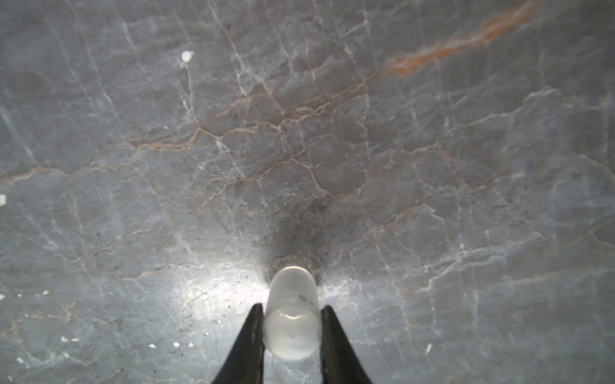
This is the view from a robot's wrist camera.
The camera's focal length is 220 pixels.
What is the distance between the surface at (132, 160) and the small translucent cap near (291, 321), measured point to point (centimeters)? Number only.
9.2
What's the depth to the surface at (265, 276) (centimeters)? Number only.
10.7
Are the camera and the small translucent cap near (291, 321) separated by more than 3.9 centimetres? Return a boolean.
True
